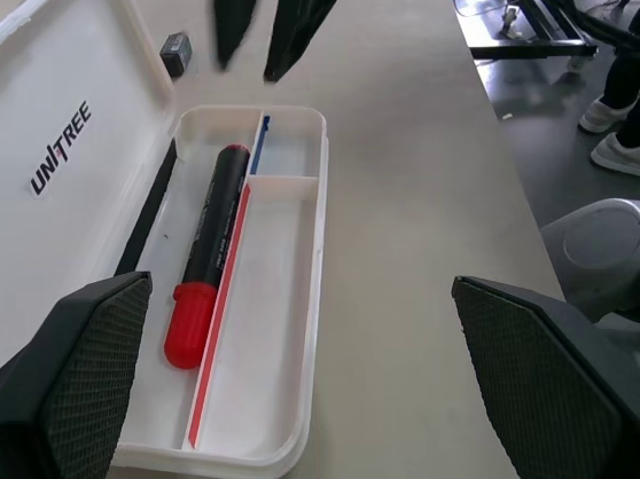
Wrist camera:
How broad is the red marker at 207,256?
16 millimeters
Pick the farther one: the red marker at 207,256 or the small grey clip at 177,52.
the small grey clip
